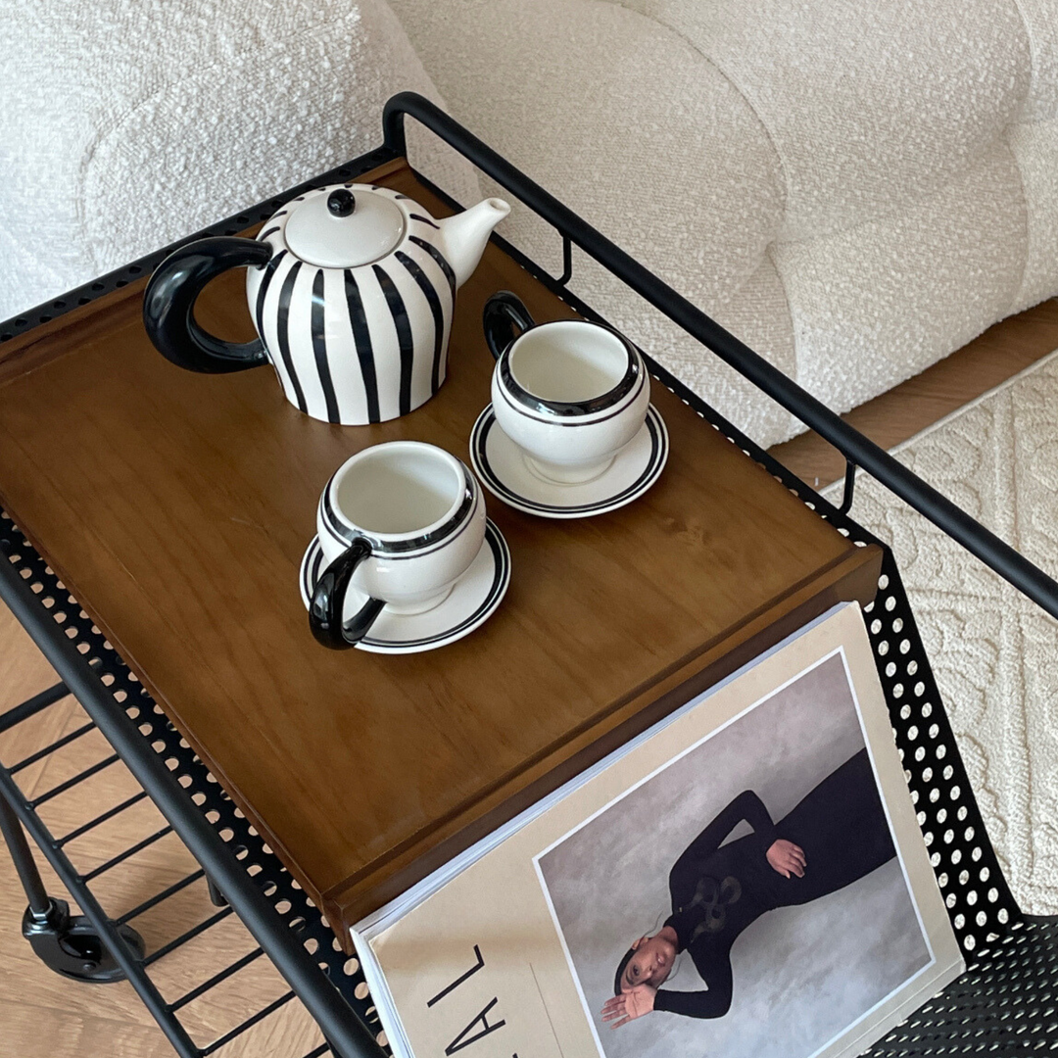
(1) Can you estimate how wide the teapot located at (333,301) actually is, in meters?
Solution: 0.23 m
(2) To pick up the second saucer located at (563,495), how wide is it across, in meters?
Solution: 0.13 m
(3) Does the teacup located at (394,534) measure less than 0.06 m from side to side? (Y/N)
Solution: N
